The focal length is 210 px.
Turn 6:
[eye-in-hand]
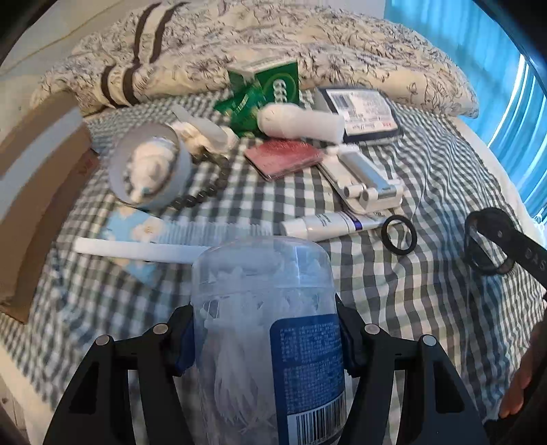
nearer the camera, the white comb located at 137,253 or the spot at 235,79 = The white comb located at 137,253
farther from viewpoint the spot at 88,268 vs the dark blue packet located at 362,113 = The dark blue packet located at 362,113
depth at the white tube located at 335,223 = 159 mm
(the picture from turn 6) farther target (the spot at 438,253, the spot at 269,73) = The spot at 269,73
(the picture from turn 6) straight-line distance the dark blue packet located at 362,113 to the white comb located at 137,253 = 280 mm
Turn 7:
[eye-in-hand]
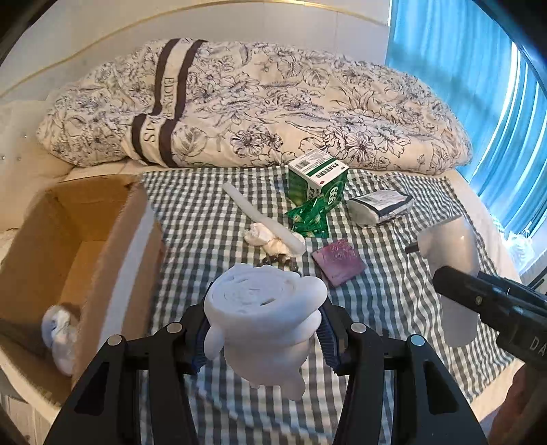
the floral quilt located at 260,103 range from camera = 523 mm
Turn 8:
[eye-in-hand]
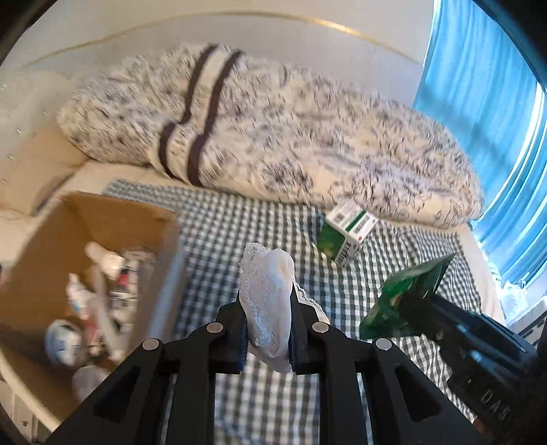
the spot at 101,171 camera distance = 507 mm
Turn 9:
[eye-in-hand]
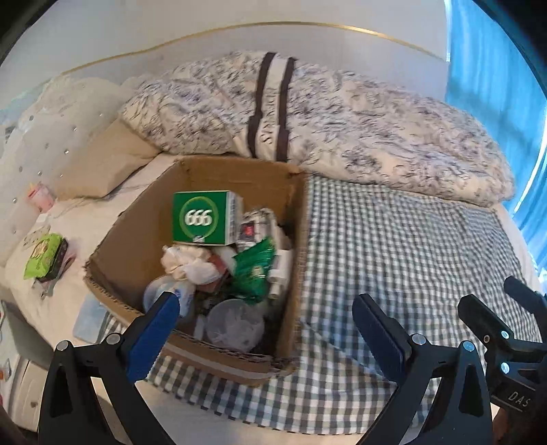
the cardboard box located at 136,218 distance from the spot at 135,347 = 235 mm
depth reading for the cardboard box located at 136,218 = 248 mm
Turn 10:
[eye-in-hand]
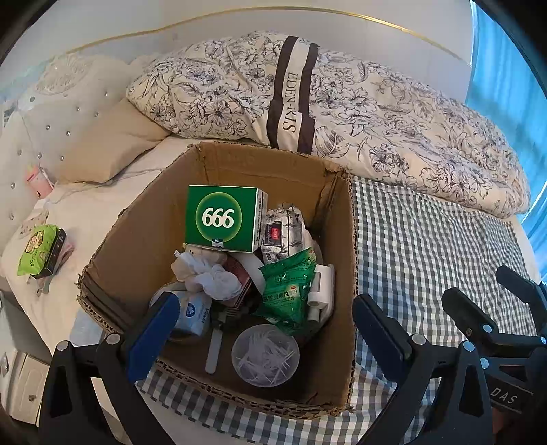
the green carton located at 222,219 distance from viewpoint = 241 mm
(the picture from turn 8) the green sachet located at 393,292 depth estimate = 107 mm
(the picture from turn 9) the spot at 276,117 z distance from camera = 666 mm
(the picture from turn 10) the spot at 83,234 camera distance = 360 mm
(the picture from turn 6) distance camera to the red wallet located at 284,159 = 203 mm
